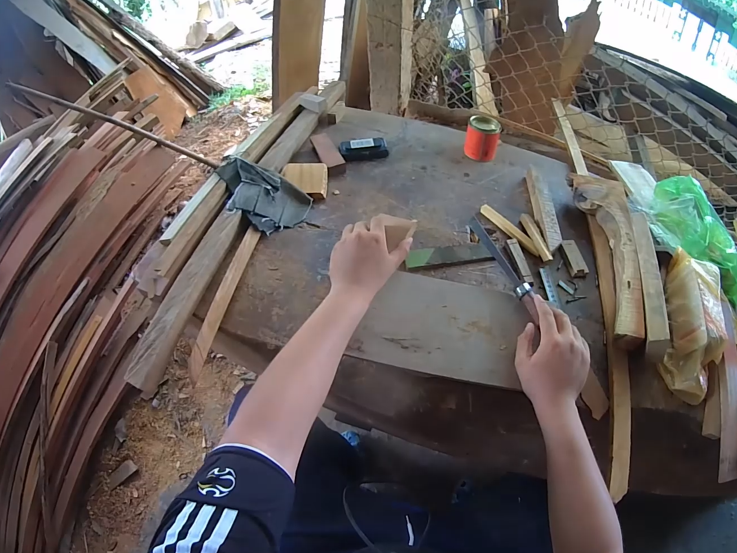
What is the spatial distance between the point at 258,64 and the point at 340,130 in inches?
122.39

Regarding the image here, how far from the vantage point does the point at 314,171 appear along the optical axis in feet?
2.171

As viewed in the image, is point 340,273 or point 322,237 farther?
point 322,237

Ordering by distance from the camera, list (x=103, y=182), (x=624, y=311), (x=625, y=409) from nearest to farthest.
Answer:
(x=625, y=409)
(x=624, y=311)
(x=103, y=182)

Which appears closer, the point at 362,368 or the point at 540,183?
the point at 362,368

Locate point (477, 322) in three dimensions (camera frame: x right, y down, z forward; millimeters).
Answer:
(156, 66, 478)

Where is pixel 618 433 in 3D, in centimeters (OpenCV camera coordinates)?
(35.5, 23.1, 36.4)

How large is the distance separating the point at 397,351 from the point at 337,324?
0.094 meters

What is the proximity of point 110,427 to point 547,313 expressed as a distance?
1.566 m

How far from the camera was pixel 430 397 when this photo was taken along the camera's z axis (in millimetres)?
460

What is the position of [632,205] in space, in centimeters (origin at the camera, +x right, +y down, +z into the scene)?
(63.1, -16.6, 63.9)

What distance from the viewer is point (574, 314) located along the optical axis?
0.501m

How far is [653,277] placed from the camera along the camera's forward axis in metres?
0.430

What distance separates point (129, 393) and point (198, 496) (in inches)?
49.37

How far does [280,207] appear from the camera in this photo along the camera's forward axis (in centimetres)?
62.4

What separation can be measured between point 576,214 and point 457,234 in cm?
29.1

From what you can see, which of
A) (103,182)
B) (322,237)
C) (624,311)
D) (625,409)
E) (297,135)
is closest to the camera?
(625,409)

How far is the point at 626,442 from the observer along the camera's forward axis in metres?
0.352

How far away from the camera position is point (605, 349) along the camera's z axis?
465mm

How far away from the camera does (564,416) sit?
13.97 inches

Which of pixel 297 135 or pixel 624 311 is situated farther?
pixel 297 135

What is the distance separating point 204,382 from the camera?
47.85 inches

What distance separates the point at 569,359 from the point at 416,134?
0.631 metres
